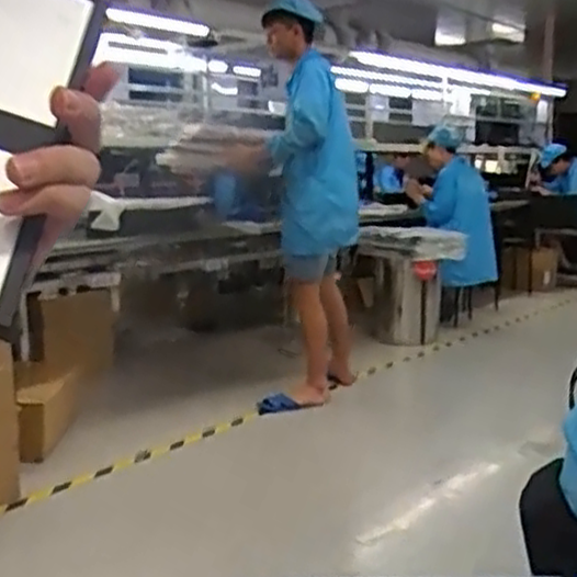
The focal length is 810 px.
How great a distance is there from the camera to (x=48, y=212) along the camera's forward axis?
13.04 inches

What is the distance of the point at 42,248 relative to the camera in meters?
0.34

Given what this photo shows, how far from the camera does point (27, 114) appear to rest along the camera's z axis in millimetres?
354

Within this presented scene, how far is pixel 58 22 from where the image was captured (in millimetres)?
379

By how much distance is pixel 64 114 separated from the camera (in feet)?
1.09

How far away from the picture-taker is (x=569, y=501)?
1.00 m

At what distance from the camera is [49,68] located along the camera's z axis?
0.37m
